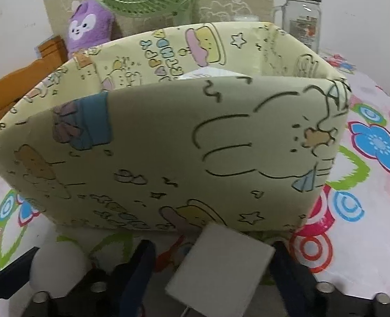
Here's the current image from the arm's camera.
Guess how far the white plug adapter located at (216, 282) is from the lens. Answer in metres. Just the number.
0.085

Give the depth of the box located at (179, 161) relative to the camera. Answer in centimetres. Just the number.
7.8

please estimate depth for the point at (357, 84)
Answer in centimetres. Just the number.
26.4

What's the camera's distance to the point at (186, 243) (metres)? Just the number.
0.125

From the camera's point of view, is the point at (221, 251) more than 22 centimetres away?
Nope

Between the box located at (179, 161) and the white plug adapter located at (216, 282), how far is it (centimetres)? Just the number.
5.7

